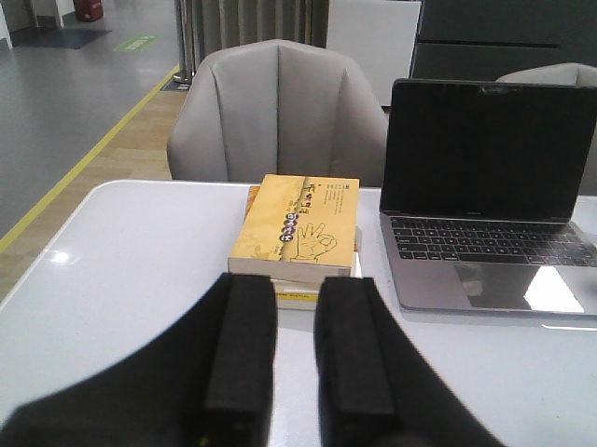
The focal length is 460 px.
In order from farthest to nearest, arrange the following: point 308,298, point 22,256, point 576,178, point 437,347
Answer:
1. point 22,256
2. point 576,178
3. point 308,298
4. point 437,347

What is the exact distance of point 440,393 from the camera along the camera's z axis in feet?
0.243

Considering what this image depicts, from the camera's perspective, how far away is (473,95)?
2.149 feet

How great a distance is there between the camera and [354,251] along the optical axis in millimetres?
588

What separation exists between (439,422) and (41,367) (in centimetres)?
51.2

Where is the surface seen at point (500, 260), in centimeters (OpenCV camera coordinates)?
(27.5, 7.9, 62.9)

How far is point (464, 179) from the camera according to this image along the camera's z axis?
70.2 centimetres

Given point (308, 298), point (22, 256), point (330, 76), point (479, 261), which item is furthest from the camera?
point (22, 256)

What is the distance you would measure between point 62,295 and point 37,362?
0.100 meters

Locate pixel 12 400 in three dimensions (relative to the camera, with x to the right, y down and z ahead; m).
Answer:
(-0.273, 0.189, 0.438)

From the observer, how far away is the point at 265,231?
57.7 centimetres

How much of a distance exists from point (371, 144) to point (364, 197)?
230 mm

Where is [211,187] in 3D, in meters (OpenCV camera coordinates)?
(-0.152, -0.026, 0.791)

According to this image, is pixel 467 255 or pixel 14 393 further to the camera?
pixel 467 255

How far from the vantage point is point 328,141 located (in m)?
1.049

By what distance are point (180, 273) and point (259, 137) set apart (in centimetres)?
51.3

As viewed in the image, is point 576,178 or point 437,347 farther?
point 576,178

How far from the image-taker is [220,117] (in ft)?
3.291

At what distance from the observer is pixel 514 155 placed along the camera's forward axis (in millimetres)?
687

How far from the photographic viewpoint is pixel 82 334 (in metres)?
0.510

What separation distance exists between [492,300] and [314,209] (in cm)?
24.8

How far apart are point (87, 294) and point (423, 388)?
56.7cm
